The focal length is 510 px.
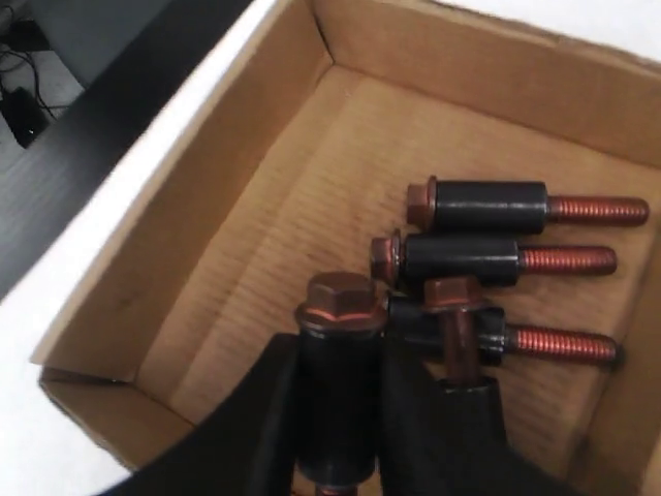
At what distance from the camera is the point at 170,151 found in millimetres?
164

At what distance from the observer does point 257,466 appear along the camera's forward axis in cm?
6.7

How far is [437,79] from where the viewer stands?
190mm

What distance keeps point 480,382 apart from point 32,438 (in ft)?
0.508

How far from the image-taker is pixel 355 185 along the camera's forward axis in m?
0.191

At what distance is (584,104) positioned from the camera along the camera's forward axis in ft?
0.546

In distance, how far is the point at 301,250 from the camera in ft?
0.608

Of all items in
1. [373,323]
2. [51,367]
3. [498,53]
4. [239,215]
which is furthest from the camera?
[239,215]

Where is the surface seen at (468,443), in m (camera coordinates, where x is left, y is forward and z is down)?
(-0.020, 0.074, 0.032)

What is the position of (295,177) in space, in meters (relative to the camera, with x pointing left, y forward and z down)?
(0.014, 0.197, -0.019)

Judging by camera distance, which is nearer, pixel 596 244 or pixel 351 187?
pixel 596 244

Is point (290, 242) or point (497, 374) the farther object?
point (290, 242)

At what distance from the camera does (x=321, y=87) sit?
21.0 centimetres

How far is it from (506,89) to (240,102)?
9.2 centimetres

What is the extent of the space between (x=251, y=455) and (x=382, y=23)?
0.158 metres

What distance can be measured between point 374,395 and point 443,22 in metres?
0.124

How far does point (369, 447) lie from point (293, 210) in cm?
10.3

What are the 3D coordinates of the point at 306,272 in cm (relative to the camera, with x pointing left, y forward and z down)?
(0.9, 18.2, 1.7)

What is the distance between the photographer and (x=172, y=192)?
165 mm

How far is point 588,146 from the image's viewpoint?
178 millimetres

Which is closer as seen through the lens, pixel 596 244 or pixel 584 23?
pixel 596 244

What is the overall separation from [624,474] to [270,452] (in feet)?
0.308

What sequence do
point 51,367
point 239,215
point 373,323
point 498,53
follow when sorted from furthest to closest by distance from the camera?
point 239,215 > point 498,53 > point 51,367 > point 373,323
